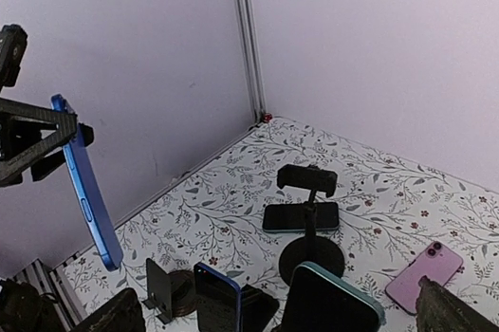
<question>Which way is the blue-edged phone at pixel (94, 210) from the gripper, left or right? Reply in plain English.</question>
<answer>Relative to my fingers, the blue-edged phone at pixel (94, 210) is on my left.</answer>
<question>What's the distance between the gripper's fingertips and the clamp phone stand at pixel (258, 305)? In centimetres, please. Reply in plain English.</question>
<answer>The gap from the gripper tips to the clamp phone stand at pixel (258, 305) is around 41.9 centimetres.</answer>
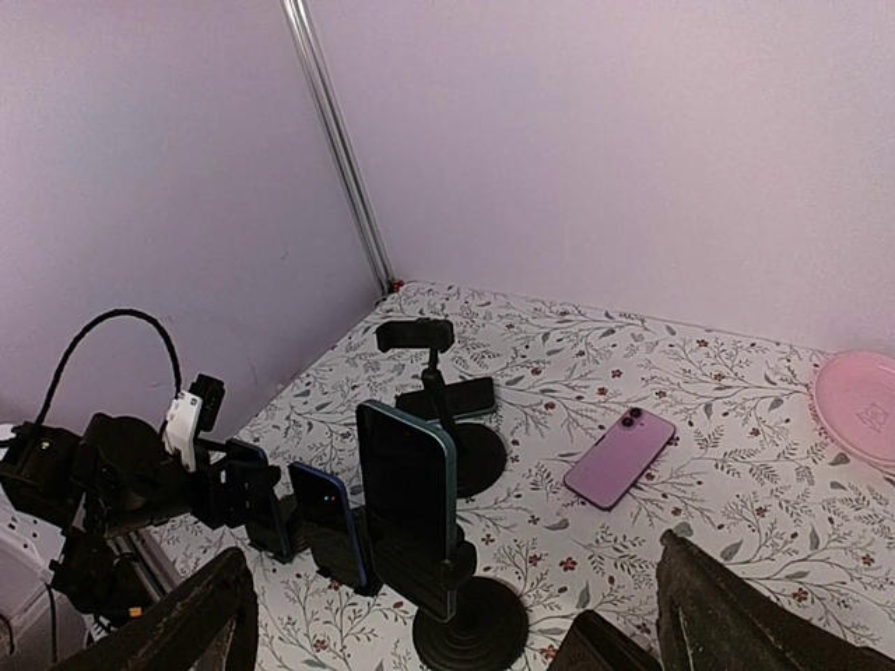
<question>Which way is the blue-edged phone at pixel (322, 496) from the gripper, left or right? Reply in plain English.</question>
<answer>Relative to my fingers, the blue-edged phone at pixel (322, 496) is on my left.</answer>
